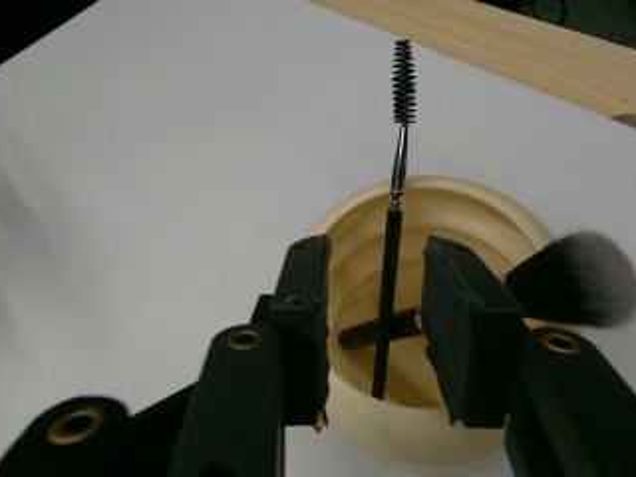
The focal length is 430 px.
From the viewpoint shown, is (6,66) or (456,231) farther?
(6,66)

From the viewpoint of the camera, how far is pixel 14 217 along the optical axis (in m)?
0.36

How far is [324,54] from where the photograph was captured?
36.6cm

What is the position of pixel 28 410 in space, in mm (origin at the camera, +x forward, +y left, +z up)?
(264, 174, -104)

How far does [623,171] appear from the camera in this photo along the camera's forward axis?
0.811 feet

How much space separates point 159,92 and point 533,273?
1.222 feet

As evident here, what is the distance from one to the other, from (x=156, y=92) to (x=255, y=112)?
11.1 cm

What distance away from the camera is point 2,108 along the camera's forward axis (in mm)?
444

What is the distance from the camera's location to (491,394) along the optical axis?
0.246 feet

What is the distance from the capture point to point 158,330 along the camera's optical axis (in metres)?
0.27

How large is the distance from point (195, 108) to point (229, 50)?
0.241ft

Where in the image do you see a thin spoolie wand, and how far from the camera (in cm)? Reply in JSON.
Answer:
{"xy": [392, 239], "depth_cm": 16.1}

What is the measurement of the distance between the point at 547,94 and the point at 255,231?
0.723ft

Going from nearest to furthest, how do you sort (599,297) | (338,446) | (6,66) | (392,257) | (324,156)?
(599,297) → (392,257) → (338,446) → (324,156) → (6,66)

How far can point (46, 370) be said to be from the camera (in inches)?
10.83

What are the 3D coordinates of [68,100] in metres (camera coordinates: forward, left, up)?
(0.424, 0.241, 0.134)

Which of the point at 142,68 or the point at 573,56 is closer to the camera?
the point at 573,56

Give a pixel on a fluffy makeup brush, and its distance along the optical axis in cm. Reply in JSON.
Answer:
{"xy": [573, 277], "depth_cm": 10.5}

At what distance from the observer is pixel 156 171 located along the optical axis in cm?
34.3
